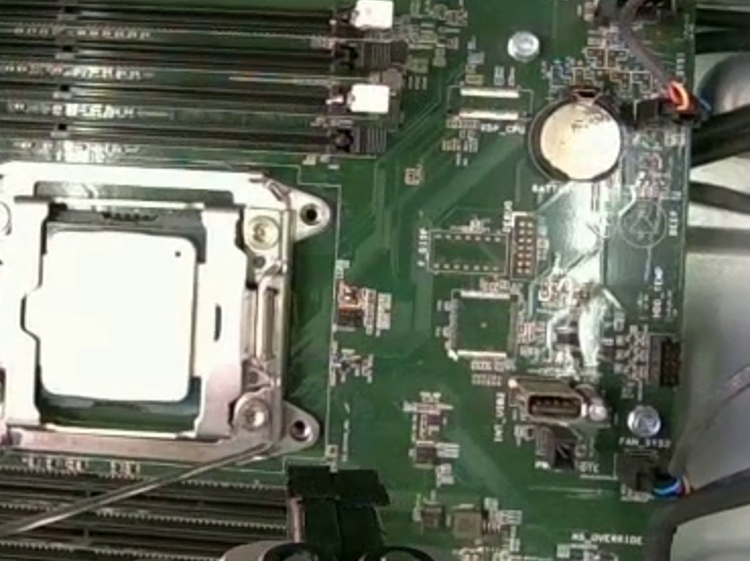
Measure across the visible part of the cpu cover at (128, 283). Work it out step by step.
Physical span: about 7.5 cm
Opposite edges: (121, 456), (134, 167)
Span in the image = sqrt((134 - 121)^2 + (456 - 167)^2) = 289 px
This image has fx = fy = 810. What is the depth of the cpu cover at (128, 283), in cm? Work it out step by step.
Distance from the camera = focal length * physical span / span in the image = 810 * 7.5 / 289 = 21.0 cm
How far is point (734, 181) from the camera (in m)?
0.221
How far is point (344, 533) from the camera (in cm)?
12.5
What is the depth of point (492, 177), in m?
0.208
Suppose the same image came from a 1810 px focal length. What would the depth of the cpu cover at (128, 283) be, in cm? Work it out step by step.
Distance from the camera = focal length * physical span / span in the image = 1810 * 7.5 / 289 = 47.0 cm
